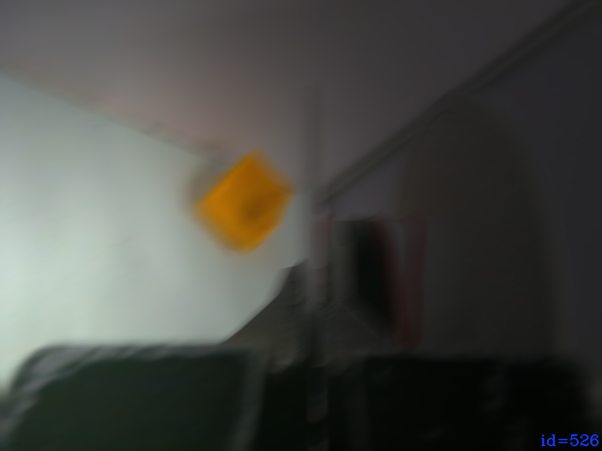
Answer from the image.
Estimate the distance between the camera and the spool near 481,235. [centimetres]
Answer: ~14.3 centimetres.
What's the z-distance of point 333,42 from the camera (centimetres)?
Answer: ~72.1 centimetres.
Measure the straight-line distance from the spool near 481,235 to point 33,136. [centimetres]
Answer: ~59.1 centimetres.
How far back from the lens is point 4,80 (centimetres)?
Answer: ~55.8 centimetres.
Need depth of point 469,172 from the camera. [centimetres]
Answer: ~15.3 centimetres.
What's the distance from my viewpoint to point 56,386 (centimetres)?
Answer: ~3.3 centimetres.
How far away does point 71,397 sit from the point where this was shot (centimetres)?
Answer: ~3.2 centimetres.
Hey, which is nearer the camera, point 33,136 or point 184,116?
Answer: Point 33,136.
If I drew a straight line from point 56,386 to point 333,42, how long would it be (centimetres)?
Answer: ~77.1 centimetres.
